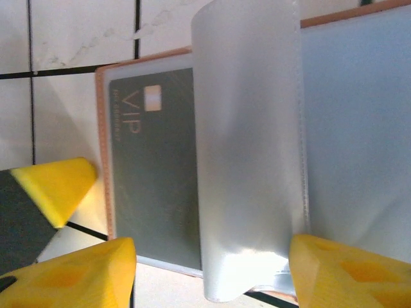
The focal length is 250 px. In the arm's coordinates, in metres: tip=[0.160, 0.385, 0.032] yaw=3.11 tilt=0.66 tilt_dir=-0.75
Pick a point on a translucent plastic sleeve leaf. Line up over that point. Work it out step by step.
Translucent plastic sleeve leaf: pixel (247, 128)
Going straight down, the gripper lands at: (210, 250)
Gap right in the picture ≈ 0.016 m
Gap up in the picture ≈ 0.044 m
Picture right, in the arm's axes = (cos(yaw), sin(yaw)) = (cos(3.11), sin(3.11)) = (-1.000, 0.032)
Picture up, in the arm's axes = (-sin(yaw), cos(yaw)) = (-0.032, -1.000)
Move = gap right × picture right + gap up × picture up = 0.016 × (-1.000, 0.032) + 0.044 × (-0.032, -1.000) = (-0.017, -0.043) m
Goal = tip + move = (0.160, 0.385) + (-0.017, -0.043) = (0.143, 0.342) m
Length of the move = √((-0.017)² + (-0.043)²) = 0.046 m
Lined up before moving (within 0.02 m)? 0.046 ≥ 0.02, so no
